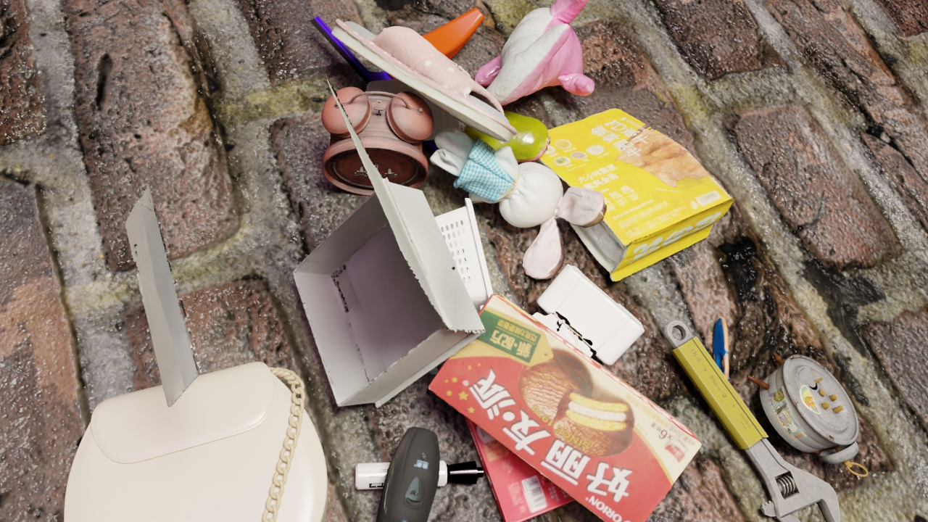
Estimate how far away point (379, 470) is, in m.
0.645
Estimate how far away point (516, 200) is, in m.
0.728
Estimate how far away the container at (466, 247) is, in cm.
73.8
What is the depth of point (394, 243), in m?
0.490
